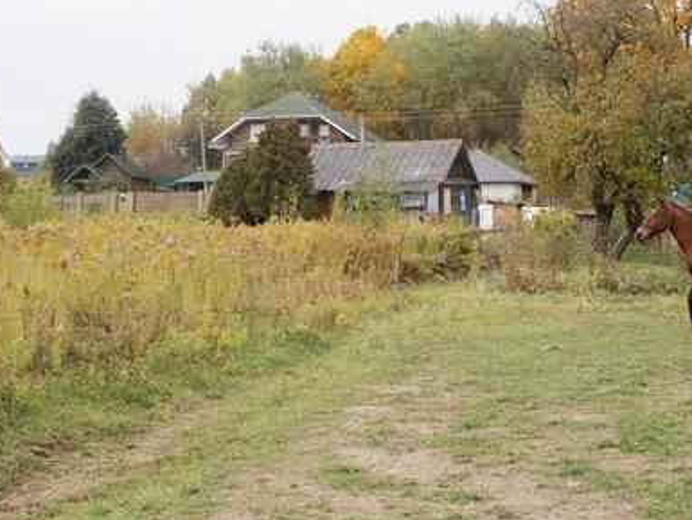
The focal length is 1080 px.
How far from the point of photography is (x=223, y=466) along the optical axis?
24.1ft

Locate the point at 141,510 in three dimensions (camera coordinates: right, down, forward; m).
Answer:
(-1.17, 1.43, 6.29)

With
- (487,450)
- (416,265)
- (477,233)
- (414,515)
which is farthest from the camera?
(477,233)

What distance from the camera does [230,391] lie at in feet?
34.4

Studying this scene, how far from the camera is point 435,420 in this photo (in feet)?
28.7

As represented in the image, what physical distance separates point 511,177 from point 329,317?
145ft

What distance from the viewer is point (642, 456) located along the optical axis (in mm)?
7155

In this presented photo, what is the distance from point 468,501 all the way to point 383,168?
63.8 ft

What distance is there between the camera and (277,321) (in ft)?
46.0

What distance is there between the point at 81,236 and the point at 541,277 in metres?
9.91

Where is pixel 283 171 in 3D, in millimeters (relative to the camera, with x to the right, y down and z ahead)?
(-2013, -2836, 34679)

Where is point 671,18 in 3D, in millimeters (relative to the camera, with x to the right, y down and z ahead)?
(13186, -9755, 43116)

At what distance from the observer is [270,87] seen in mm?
79014

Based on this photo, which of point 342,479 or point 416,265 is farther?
point 416,265

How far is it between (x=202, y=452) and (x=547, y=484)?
2.61 metres

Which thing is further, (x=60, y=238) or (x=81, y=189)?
(x=81, y=189)

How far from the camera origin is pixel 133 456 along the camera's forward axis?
26.0 feet

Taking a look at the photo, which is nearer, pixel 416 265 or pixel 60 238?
pixel 60 238

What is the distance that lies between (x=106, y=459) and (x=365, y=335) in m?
6.95

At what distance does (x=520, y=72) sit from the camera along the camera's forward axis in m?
43.6

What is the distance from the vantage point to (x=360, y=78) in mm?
76102

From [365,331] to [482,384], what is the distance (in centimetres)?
459

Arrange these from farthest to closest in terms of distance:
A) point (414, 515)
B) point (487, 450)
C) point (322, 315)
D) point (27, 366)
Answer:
point (322, 315) > point (27, 366) > point (487, 450) > point (414, 515)
